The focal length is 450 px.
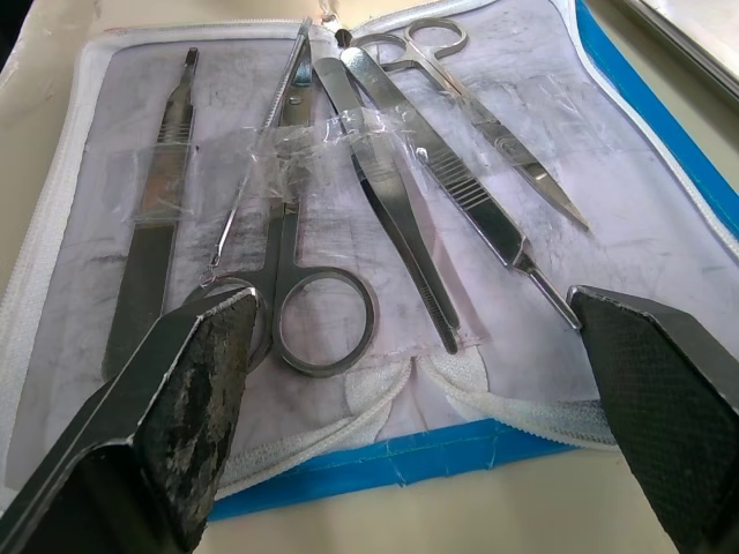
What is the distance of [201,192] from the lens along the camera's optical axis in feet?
0.393

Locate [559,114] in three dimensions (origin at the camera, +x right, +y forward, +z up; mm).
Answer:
(55, 131, 46)

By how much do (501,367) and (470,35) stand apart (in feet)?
0.395

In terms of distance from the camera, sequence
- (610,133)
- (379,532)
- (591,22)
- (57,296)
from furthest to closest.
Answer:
(591,22) → (610,133) → (57,296) → (379,532)

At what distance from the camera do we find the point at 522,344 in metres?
0.095

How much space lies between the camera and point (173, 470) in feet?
0.200

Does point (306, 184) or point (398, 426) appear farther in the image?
point (306, 184)

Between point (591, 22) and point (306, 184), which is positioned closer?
point (306, 184)

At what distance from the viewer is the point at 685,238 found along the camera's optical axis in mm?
105

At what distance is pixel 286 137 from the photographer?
0.420ft

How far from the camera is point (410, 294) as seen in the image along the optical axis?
0.102 metres

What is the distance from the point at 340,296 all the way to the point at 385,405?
0.089 feet

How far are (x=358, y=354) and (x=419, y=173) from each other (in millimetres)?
52

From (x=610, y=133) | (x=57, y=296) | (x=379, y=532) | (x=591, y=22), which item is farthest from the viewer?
(x=591, y=22)

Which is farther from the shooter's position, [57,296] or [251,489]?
[57,296]

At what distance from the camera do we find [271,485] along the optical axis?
0.269 ft

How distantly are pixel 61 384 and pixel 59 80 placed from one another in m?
0.119

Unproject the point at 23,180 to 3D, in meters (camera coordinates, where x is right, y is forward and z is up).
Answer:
(-0.097, 0.126, 0.026)

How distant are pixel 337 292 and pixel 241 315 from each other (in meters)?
0.023

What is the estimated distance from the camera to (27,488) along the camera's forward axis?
0.170ft

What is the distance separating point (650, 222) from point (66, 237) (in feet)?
0.471

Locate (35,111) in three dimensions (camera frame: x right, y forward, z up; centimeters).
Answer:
(-10.8, 14.4, 5.2)

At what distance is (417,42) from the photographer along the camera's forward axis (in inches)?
6.10
